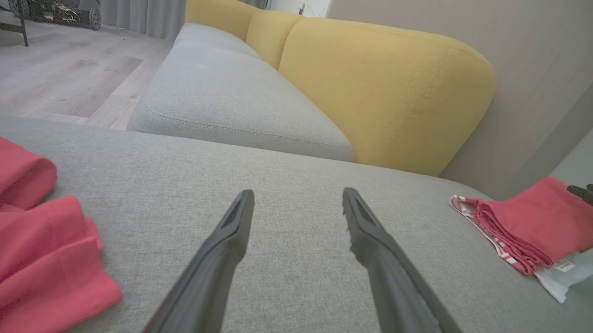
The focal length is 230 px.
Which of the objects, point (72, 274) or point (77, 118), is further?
point (77, 118)

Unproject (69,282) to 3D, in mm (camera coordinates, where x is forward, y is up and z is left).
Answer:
(116, -58, 123)

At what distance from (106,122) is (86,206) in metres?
1.011

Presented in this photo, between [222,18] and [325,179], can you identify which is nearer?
[325,179]

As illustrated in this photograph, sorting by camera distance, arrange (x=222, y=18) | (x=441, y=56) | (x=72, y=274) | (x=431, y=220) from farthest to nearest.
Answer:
(x=222, y=18) → (x=441, y=56) → (x=431, y=220) → (x=72, y=274)

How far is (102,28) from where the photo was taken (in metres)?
2.344

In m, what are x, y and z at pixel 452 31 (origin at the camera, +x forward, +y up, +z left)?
(0.790, 0.529, -0.565)

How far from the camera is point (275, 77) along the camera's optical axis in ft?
3.306

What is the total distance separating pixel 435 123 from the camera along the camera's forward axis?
597 millimetres

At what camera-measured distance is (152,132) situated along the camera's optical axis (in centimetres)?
43.2

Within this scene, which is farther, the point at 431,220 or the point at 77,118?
the point at 77,118

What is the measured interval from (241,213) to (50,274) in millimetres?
113

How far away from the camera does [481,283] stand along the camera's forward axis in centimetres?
23.9

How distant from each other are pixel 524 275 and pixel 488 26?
2.604ft

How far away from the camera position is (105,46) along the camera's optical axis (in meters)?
1.797

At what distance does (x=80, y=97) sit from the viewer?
3.333 ft

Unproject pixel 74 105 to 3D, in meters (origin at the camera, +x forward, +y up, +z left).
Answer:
(0.942, 0.312, 0.971)

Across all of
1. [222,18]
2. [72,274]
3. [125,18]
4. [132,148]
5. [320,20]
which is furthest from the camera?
[125,18]

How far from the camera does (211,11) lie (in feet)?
7.284

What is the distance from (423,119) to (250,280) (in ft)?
1.965

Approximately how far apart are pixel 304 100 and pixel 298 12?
1713 mm

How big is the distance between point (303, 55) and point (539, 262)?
115.5cm

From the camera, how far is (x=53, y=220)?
0.126 m
